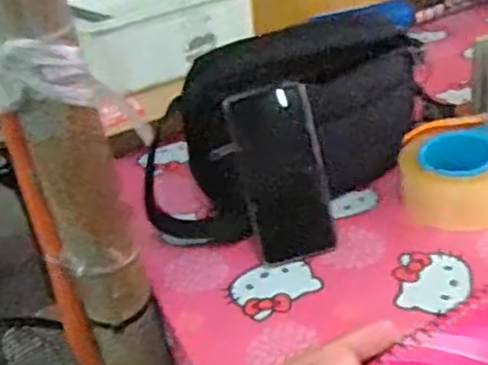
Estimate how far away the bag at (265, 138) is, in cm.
72.9
